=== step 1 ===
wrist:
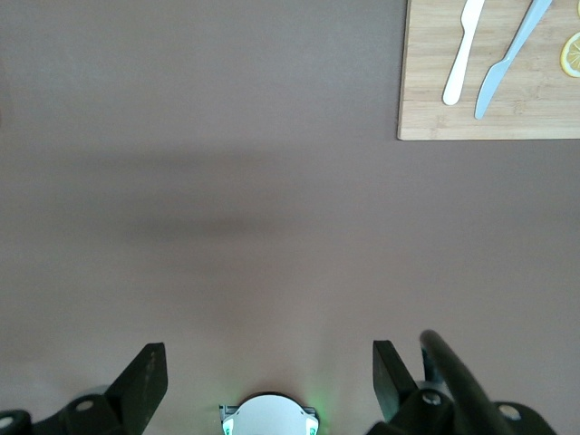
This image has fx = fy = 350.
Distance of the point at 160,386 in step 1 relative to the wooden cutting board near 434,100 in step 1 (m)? ~0.497 m
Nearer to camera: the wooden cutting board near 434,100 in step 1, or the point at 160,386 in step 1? The point at 160,386 in step 1
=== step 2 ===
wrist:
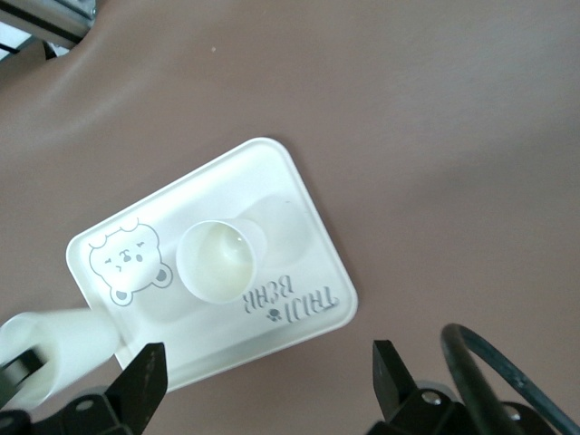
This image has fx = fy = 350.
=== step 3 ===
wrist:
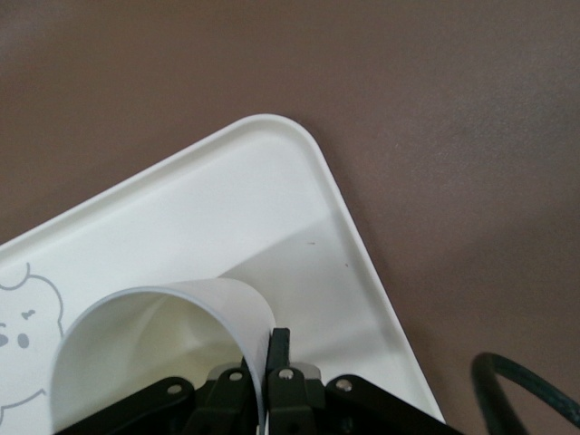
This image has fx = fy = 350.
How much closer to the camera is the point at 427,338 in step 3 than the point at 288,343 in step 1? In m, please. 0.455 m
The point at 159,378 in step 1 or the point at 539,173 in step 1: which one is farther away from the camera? The point at 539,173 in step 1
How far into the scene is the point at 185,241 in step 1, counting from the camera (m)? ~0.574 m
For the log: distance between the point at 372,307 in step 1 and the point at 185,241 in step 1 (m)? ~0.340 m
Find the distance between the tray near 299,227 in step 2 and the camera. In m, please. ~0.380 m
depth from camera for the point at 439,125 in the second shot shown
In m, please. ~0.342 m
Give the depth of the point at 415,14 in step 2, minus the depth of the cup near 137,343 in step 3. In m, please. 0.162 m
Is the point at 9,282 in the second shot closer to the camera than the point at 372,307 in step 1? Yes
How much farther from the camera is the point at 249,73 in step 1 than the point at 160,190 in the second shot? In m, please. 0.101 m
